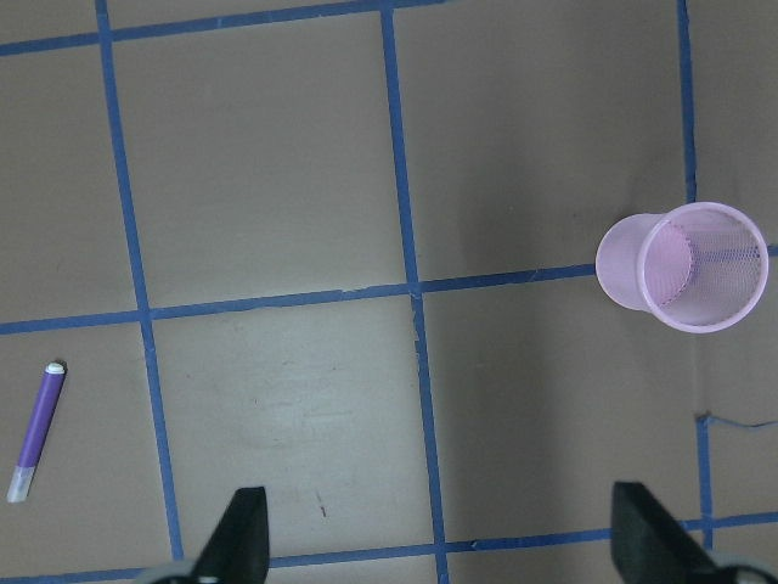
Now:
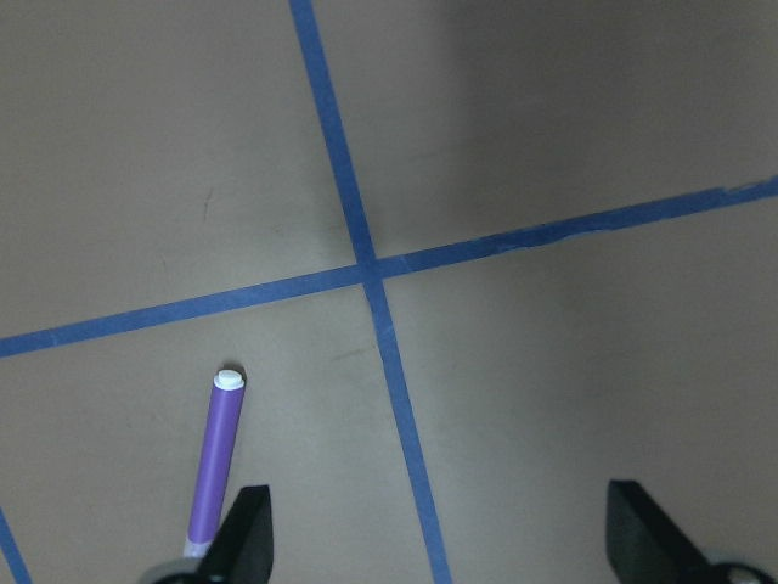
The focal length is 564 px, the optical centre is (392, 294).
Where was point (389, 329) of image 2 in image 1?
[152, 349]
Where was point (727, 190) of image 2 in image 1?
[342, 292]
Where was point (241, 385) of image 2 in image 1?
[62, 372]
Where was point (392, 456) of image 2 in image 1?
[147, 428]
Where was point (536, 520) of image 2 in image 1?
[231, 479]
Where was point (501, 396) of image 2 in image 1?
[214, 397]
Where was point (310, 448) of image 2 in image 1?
[99, 417]
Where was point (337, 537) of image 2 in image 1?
[109, 477]
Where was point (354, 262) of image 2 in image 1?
[136, 308]
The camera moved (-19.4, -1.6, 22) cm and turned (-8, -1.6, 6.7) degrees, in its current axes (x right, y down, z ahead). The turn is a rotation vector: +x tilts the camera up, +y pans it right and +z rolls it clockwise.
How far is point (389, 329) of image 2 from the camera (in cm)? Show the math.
Match in image 1: (152, 349)
Lens distortion: small
Corrected for the turn = (152, 349) rotated by (8, 1.6, -6.7) degrees = (175, 296)
Parallax in x = 175 - 389 = -214 px
Pixels from centre = 175 - 392 = -217 px
Depth = (focal length × move right - pixels from centre × move ahead) / parallax = (564 × (-19.4) - (-217) × 22) / (-214) = (-10941.6 - (-4774)) / (-214) = -6167.6 / (-214) = 28.8 cm
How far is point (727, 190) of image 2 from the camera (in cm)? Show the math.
Match in image 1: (342, 292)
Lens distortion: small
Corrected for the turn = (342, 292) rotated by (8, 1.6, -6.7) degrees = (353, 218)
Parallax in x = 353 - 727 = -374 px
Pixels from centre = 353 - 392 = -39 px
Depth = (focal length × move right - pixels from centre × move ahead) / parallax = (564 × (-19.4) - (-39) × 22) / (-374) = (-10941.6 - (-858)) / (-374) = -10083.6 / (-374) = 27.0 cm
